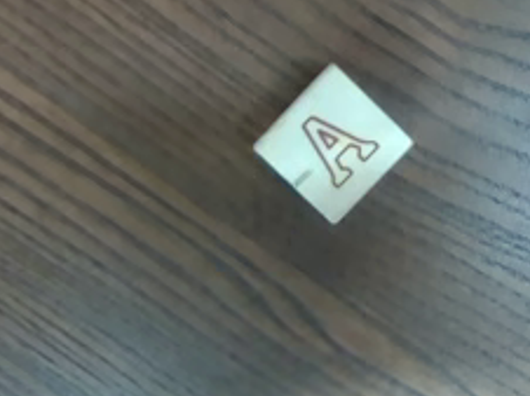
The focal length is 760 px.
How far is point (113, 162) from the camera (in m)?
0.224
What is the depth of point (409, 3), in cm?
21.6
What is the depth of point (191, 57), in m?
0.219
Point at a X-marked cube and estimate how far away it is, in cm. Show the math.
Pixel: (331, 146)
Opposite edges: (293, 184), (374, 103)
Span in the image = √((374 - 293)² + (184 - 103)²) = 115 px
True span ≈ 2.9 cm
Depth = focal length · true span / span in the image = 760 · 2.9 / 115 = 19.2 cm
